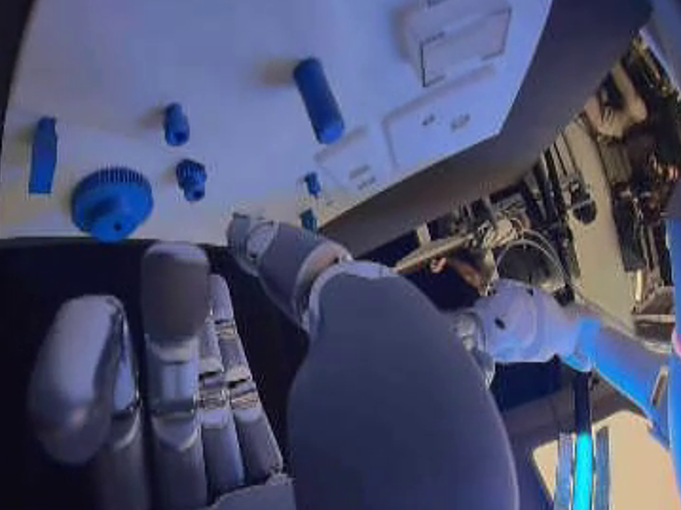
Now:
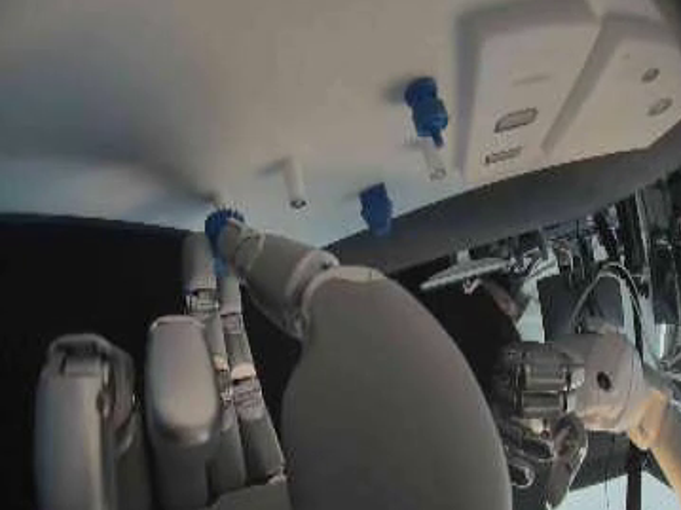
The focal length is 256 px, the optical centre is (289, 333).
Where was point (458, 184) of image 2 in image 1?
[358, 198]
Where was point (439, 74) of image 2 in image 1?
[315, 170]
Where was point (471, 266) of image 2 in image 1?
[433, 246]
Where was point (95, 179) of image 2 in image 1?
[187, 226]
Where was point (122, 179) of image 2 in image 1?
[197, 225]
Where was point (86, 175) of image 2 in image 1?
[184, 224]
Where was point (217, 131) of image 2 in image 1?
[235, 207]
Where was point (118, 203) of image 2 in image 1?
[190, 235]
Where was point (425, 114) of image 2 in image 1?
[311, 188]
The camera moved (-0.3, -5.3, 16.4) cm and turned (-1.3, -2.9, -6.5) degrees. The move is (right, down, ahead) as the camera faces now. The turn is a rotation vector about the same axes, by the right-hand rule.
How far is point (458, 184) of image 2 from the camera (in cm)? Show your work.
Same point in image 1: (358, 198)
Lens distortion: too large to triangulate
Depth by eye ≈ 16.7 cm
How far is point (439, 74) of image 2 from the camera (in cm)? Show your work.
Same point in image 1: (315, 170)
Lens distortion: too large to triangulate
Depth by eye ≈ 6.7 cm
